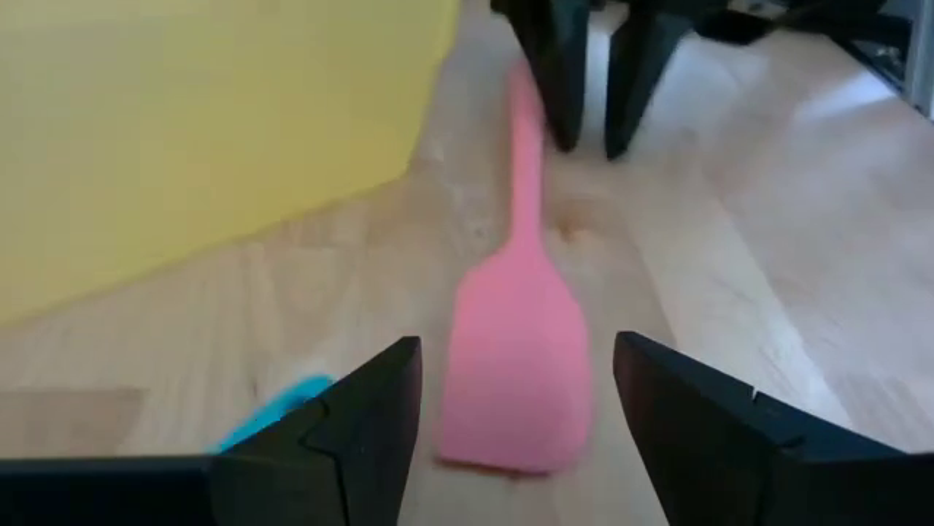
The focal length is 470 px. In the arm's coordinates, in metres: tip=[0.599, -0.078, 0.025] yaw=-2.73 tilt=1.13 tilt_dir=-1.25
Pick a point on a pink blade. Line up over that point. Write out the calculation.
Pink blade: pixel (514, 367)
Going straight down, the gripper lands at: (501, 380)
Error right in the picture ≈ 0.004 m
Error up in the picture ≈ 0.004 m
Picture right, in the arm's axes = (cos(yaw), sin(yaw)) = (cos(-2.73), sin(-2.73)) = (-0.916, -0.400)
Picture up, in the arm's axes = (-sin(yaw), cos(yaw)) = (0.400, -0.916)
Move = error right * picture right + error up * picture up = 0.004 * (-0.916, -0.400) + 0.004 * (0.400, -0.916) = (-0.002, -0.005) m
New position = tip + move = (0.599, -0.078) + (-0.002, -0.005) = (0.597, -0.083) m
Length of the move = sqrt((-0.002)^2 + (-0.005)^2) = 0.005 m
Lined up already (within 0.02 m)? 0.005 < 0.02, so yes
